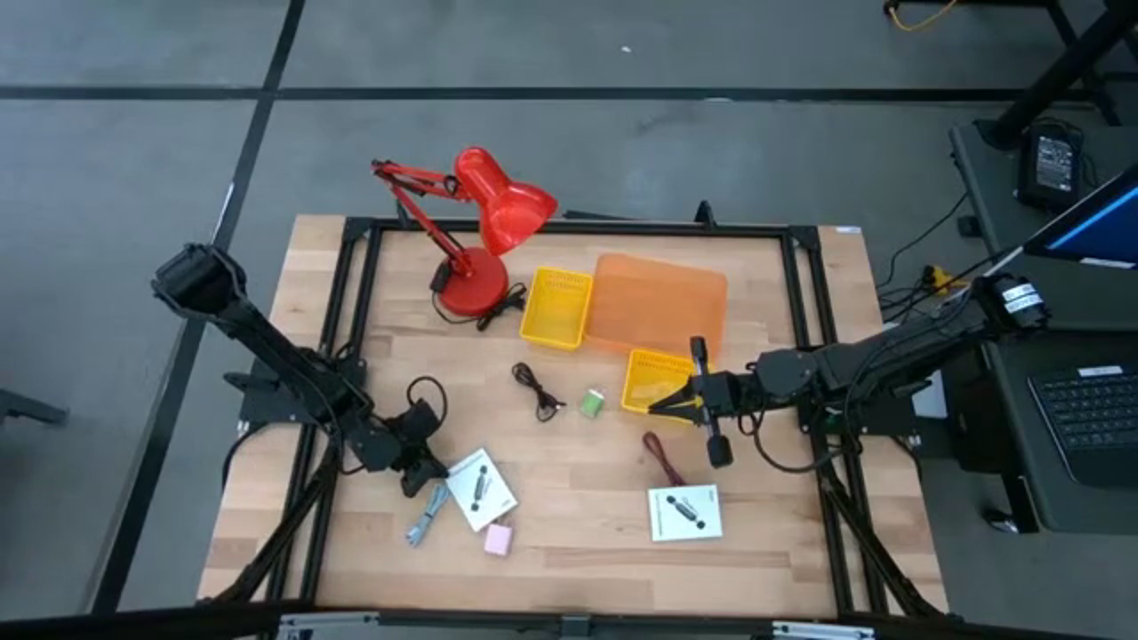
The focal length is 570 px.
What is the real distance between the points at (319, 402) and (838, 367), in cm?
73.8
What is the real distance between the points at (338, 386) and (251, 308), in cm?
17.3
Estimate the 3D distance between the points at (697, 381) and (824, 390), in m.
0.168
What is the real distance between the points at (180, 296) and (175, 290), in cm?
0.9
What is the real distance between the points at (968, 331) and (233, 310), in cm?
93.0
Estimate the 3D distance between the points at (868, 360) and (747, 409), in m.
0.171
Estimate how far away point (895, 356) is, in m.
0.740
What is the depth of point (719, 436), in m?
0.779
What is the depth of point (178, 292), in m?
0.710
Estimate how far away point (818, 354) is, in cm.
78.4
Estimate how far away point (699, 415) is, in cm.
80.7
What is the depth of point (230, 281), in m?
0.752
